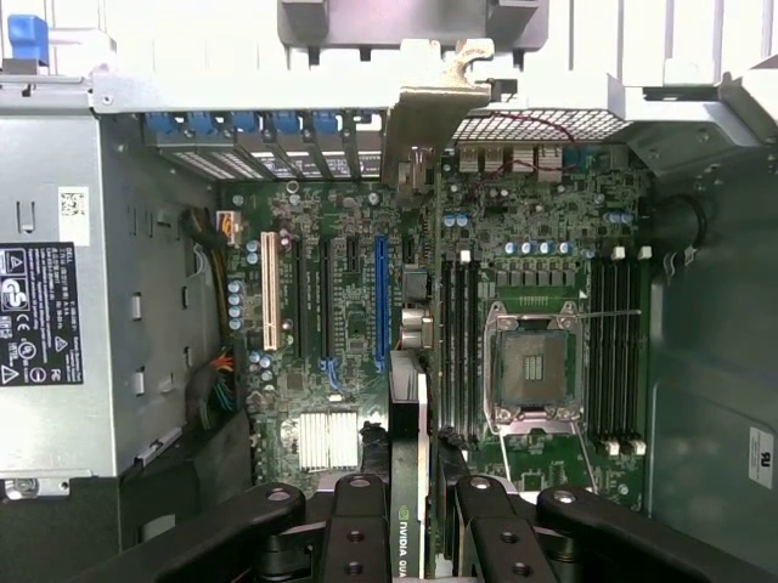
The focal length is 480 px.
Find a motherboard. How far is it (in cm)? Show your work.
Position in the image: (506, 278)
Opposite edges: (229, 324), (647, 328)
Apparent size = sqrt((647 - 229)^2 + (328 - 324)^2) = 418 px
Real size: about 31.7 cm
Distance from the camera = focal length * real size / apparent size = 480 * 31.7 / 418 = 36.4 cm
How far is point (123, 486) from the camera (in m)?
0.219
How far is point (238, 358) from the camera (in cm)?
34.2
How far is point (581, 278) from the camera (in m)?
0.363
